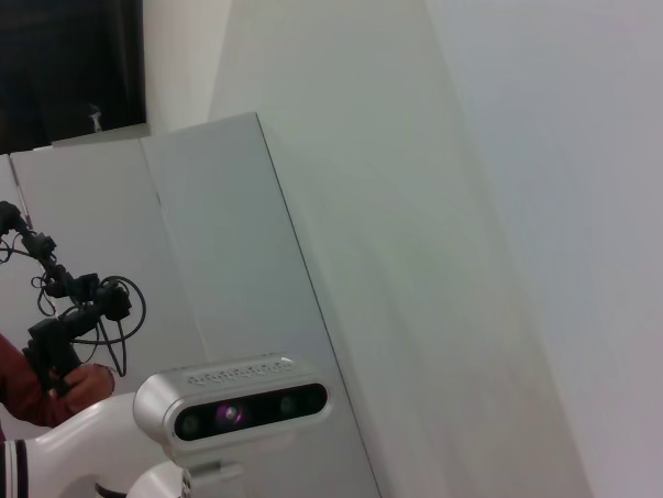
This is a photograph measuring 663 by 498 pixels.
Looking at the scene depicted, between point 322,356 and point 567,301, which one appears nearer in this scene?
point 567,301

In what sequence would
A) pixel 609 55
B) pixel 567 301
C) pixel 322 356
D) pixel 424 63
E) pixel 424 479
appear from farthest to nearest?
pixel 322 356, pixel 424 479, pixel 424 63, pixel 567 301, pixel 609 55

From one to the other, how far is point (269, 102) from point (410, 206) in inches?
25.57

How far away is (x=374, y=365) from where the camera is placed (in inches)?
51.19

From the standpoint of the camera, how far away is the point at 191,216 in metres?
1.529

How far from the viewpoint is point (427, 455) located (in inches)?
46.08

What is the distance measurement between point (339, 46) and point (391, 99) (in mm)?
194

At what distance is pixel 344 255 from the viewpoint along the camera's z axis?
1.313 meters

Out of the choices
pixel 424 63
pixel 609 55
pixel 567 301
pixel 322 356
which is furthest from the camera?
pixel 322 356

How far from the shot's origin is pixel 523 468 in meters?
0.898

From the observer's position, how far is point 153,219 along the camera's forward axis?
1.518 m

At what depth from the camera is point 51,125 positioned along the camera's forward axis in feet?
13.825

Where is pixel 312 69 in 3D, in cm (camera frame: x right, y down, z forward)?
(-3.5, -33.7, 125.1)

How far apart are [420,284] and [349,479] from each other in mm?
601

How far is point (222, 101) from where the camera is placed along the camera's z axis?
1.945 meters

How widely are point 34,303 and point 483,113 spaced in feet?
3.548

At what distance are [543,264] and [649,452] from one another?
0.215 meters

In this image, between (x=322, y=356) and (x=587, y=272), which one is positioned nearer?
(x=587, y=272)

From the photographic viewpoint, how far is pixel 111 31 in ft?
12.144

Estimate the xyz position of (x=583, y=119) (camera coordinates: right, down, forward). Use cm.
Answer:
(23.2, -12.0, 61.5)

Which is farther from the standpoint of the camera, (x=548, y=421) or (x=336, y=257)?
(x=336, y=257)

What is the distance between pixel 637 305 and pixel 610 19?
0.847 ft

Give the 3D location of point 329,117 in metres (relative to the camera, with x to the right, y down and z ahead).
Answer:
(-0.004, -0.244, 1.226)
